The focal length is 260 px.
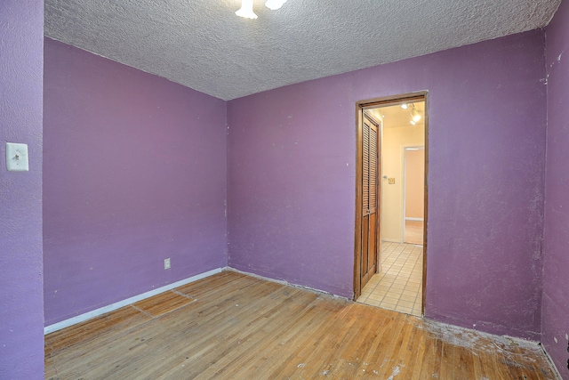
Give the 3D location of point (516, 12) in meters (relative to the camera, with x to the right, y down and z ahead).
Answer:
(1.59, -1.22, 1.82)

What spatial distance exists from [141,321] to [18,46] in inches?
87.1

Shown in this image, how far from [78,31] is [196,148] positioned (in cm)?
159

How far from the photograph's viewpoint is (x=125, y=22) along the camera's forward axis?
1.97 m

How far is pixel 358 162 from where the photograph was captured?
282cm

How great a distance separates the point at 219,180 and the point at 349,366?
272cm

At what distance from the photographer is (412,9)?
70.8 inches

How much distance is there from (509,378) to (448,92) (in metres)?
2.17

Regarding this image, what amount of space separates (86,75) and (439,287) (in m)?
3.73

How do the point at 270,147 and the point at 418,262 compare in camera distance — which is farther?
the point at 418,262

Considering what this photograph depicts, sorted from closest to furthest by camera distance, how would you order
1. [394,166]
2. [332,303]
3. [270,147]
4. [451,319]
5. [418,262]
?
[451,319]
[332,303]
[270,147]
[418,262]
[394,166]

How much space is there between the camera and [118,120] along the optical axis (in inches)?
104

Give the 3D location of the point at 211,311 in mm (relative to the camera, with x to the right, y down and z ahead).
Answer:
(-721, 1189, 2602)

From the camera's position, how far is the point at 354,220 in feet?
9.29

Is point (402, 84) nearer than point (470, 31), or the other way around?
point (470, 31)

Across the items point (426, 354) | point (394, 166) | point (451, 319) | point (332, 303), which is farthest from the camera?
point (394, 166)

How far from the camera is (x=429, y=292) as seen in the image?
243cm

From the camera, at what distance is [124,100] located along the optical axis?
2688mm

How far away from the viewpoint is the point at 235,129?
373 centimetres

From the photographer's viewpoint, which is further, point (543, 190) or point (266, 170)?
point (266, 170)

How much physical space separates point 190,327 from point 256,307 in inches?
25.9

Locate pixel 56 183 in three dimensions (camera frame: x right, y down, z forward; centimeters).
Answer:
(-193, -5, 224)

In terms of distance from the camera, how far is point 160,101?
2994 mm
